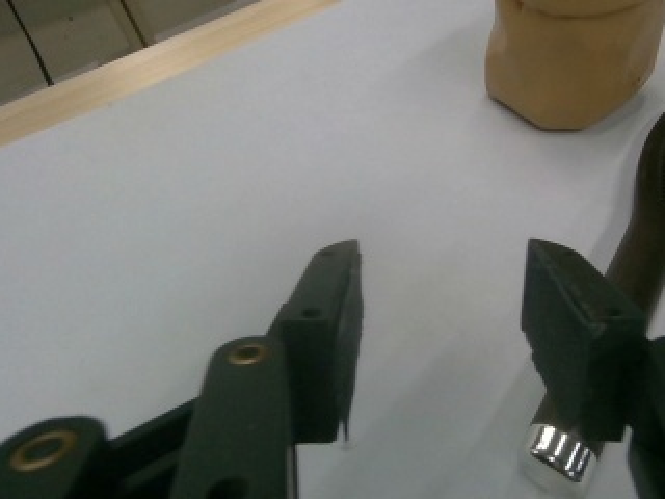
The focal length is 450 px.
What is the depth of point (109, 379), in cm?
15.8
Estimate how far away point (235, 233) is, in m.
0.20
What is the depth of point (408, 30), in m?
0.30
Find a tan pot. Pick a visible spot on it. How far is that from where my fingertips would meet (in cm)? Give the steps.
Where the fingertips would meet: at (437, 279), depth ≈ 11.4 cm
Tan pot: at (572, 46), depth ≈ 18.8 cm
Forward = object depth − fingertip depth = 18.8 − 11.4 = 7.4 cm
Right of the fingertips ≈ 6.3 cm
Down from the fingertips ≈ -9.3 cm
Straight-line distance = √(forward² + right² + down²) = √(7.4² + 6.3² + (-9.3)²) = 13.5 cm
